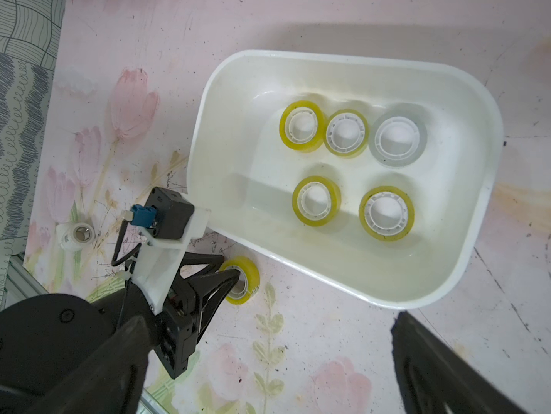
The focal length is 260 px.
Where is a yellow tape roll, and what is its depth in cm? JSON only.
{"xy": [315, 197], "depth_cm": 27.5}
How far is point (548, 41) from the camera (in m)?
0.200
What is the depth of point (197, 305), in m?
0.236
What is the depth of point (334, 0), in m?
0.273
